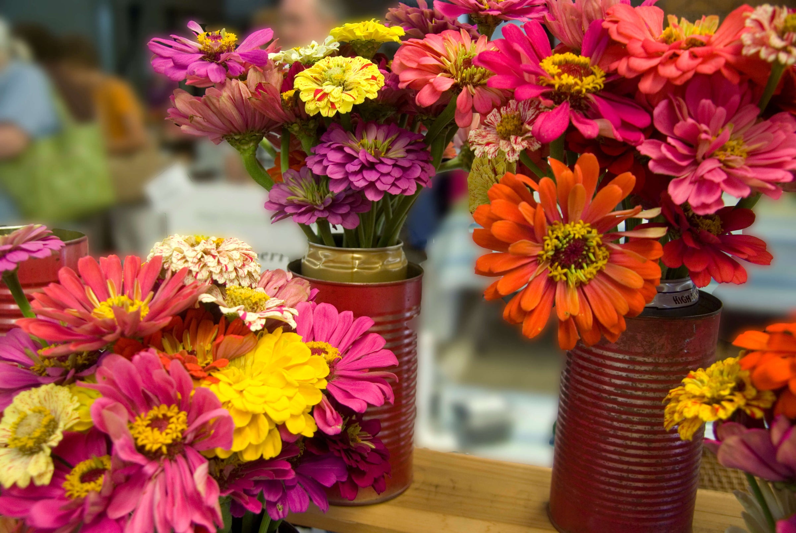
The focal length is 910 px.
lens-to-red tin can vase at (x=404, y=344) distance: 0.726 m
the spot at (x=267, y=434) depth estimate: 0.521 m
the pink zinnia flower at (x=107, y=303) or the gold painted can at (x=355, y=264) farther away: the gold painted can
